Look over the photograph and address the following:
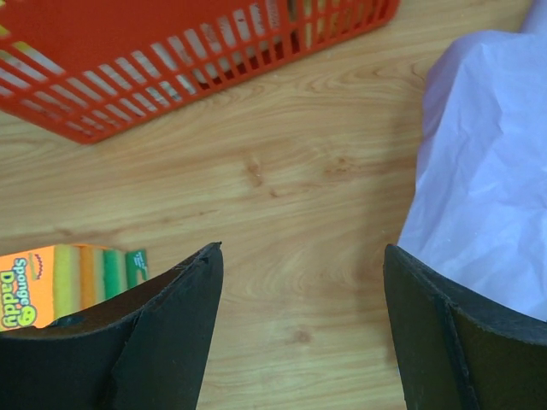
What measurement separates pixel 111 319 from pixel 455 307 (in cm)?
7.6

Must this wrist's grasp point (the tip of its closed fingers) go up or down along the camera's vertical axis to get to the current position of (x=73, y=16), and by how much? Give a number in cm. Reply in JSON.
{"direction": "up", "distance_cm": 14.9}

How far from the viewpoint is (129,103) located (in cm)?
38.5

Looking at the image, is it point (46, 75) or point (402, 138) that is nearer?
point (46, 75)

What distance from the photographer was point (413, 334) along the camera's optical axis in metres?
0.11

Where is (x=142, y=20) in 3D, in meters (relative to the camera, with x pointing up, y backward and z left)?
(0.140, -0.289, 0.099)

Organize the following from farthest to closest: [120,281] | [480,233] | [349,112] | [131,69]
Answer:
[349,112] > [120,281] > [131,69] > [480,233]

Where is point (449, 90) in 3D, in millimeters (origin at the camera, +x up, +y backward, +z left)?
(95, -292, -145)

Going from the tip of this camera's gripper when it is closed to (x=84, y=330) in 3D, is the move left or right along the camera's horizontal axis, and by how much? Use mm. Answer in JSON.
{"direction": "left", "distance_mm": 46}

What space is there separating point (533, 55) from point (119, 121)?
1.308ft

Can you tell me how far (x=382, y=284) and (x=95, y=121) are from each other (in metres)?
0.32

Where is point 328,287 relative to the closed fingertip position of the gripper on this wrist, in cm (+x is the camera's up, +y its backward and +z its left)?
(-5.8, -19.3, -4.0)

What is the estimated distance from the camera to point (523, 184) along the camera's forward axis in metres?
0.28

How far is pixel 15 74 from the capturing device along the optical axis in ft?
0.96

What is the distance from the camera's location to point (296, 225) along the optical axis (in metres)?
0.36

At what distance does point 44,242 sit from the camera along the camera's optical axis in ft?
1.34

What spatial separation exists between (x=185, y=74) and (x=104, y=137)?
12.6 cm

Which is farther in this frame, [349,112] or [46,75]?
[349,112]

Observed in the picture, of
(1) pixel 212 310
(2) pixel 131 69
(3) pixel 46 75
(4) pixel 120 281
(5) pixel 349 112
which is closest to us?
(1) pixel 212 310

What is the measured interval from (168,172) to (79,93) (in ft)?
0.36

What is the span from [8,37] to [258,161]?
21.8 centimetres

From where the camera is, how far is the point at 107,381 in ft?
0.21

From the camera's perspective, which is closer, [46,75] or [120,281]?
[46,75]

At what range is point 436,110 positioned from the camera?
0.973 feet

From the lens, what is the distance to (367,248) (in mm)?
345

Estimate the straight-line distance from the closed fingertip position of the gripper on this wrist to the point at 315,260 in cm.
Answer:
20.8

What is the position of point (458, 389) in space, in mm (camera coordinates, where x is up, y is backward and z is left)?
(-40, -75, -39)
